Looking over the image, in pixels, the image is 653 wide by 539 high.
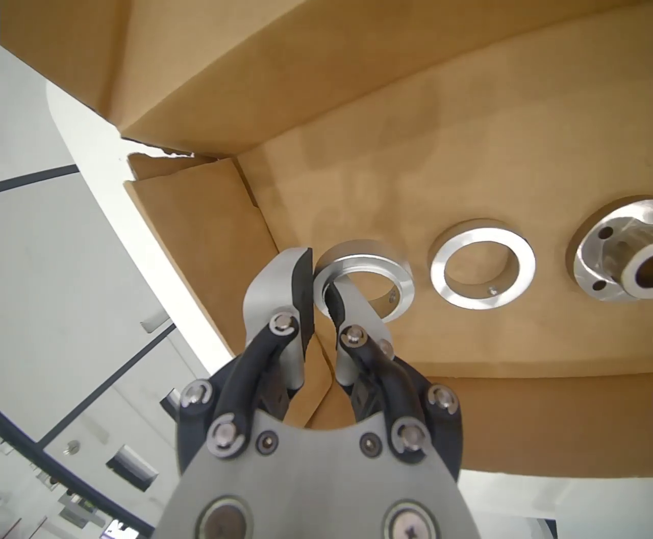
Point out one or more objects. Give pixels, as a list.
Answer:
- silver metal ring [364,287]
- flanged metal hub [617,255]

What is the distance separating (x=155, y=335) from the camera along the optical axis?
0.517m

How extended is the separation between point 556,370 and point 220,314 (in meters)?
0.220

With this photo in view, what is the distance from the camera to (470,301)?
135mm

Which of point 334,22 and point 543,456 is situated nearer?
point 334,22

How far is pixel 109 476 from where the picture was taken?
0.374 meters

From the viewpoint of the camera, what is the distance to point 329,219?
0.156 meters

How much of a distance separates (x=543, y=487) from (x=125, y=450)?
61.7 centimetres

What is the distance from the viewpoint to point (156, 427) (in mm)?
471

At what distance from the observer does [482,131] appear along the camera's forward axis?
111 mm

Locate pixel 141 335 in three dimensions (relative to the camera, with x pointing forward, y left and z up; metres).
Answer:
(0.486, 0.362, -0.129)

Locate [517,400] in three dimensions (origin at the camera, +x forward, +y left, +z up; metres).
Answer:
(0.158, -0.137, -0.088)

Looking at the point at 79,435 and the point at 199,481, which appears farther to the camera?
the point at 79,435

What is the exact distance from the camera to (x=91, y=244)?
16.58 inches

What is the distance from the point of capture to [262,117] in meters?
0.118

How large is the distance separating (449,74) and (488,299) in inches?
4.47

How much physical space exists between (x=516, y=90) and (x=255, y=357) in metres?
0.153

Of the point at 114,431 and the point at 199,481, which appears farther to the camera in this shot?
the point at 114,431
